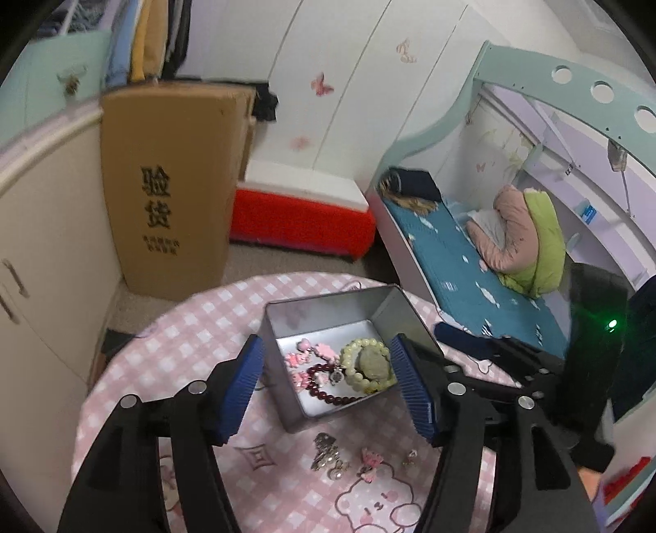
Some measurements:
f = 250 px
distance camera the point at (529,351)
Answer in mm.
151 mm
does the point at (164,454) sit further than 300 mm away from the lens
Return a boolean.
false
How much distance separates the camera from the point at (383,137) (mm)?
1298 mm
Estimate how far from the lens the point at (335,206) is. Answer in mm.
1234 mm
Along the viewing direction, how far away is the point at (212,116) (mm)?
494 mm
